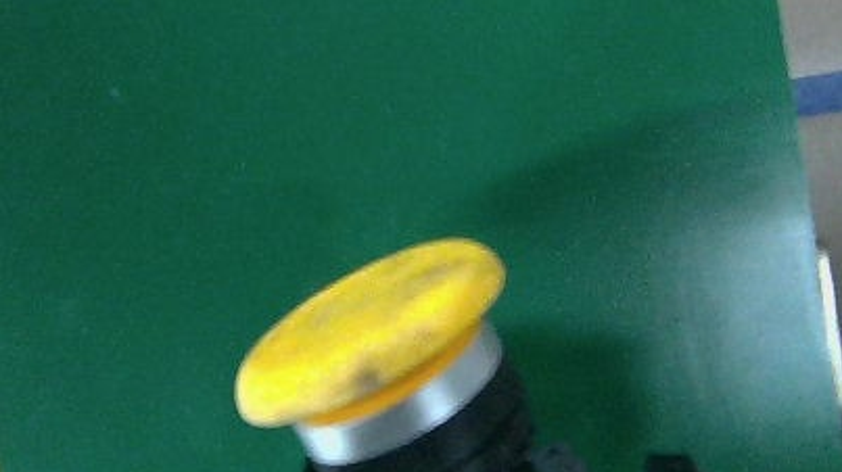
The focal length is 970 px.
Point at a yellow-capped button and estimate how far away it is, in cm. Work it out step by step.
Pixel: (385, 328)
Edge pixels: (242, 416), (500, 261)
Apparent span = √((500 − 242)² + (416 − 261)²) = 301 px
Real span ≈ 4.3 cm
Depth = focal length × real span / apparent span = 970 × 4.3 / 301 = 13.9 cm
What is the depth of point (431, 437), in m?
0.134
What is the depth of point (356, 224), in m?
0.169
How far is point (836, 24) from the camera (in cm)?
24.6
